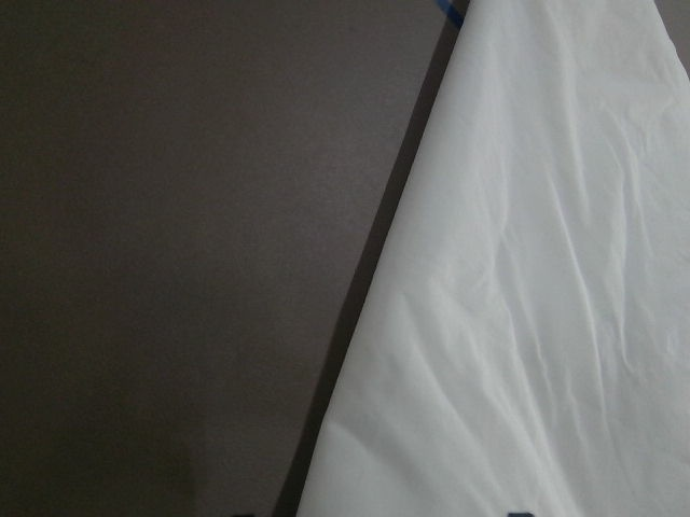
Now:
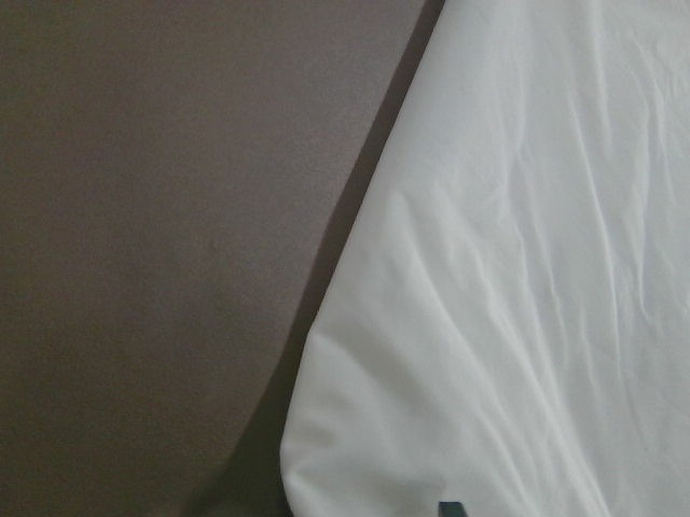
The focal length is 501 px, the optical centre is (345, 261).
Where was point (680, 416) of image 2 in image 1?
[665, 456]
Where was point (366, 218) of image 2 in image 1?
[371, 317]
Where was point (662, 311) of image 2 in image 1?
[644, 360]
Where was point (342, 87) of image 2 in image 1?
[346, 203]
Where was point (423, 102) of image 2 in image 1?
[416, 207]
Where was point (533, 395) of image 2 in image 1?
[525, 456]
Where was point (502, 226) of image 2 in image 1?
[492, 305]
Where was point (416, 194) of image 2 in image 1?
[414, 290]
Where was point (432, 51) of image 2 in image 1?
[423, 159]
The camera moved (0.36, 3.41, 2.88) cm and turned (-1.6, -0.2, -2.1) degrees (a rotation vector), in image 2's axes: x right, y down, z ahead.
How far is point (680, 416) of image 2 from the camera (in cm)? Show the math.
Match in image 1: (665, 456)
Lens distortion: small
Corrected for the turn = (665, 456) rotated by (1.6, 0.2, 2.1) degrees = (657, 452)
Disparity in y = 452 - 416 = 36 px
Pixels from centre = 452 - 261 = 191 px
Depth = (focal length * move down - pixels from centre * move ahead) / disparity = (501 * 3.41 - 191 * 2.88) / 36 = (1708.41 - 550.08) / 36 = 1158.33 / 36 = 32.2 cm
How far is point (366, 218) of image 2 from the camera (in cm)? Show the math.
Match in image 1: (371, 317)
Lens distortion: small
Corrected for the turn = (371, 317) rotated by (1.6, 0.2, 2.1) degrees = (371, 304)
Disparity in y = 304 - 218 = 86 px
Pixels from centre = 304 - 261 = 43 px
Depth = (focal length * move down - pixels from centre * move ahead) / disparity = (501 * 3.41 - 43 * 2.88) / 86 = (1708.41 - 123.84) / 86 = 1584.57 / 86 = 18.4 cm
